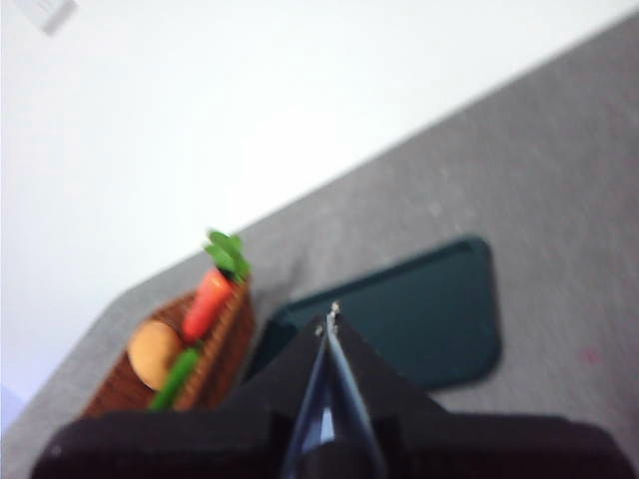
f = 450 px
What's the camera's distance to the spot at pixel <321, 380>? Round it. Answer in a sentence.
The camera is 0.11 meters from the spot at pixel <321, 380>.

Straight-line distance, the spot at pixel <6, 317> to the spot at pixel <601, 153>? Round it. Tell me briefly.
Around 1.31 meters.

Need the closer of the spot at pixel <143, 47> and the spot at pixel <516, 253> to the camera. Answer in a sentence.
It's the spot at pixel <516, 253>.

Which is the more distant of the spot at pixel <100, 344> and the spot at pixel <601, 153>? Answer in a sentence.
The farther one is the spot at pixel <100, 344>.

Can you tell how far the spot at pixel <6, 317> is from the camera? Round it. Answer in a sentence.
The camera is 1.14 meters from the spot at pixel <6, 317>.

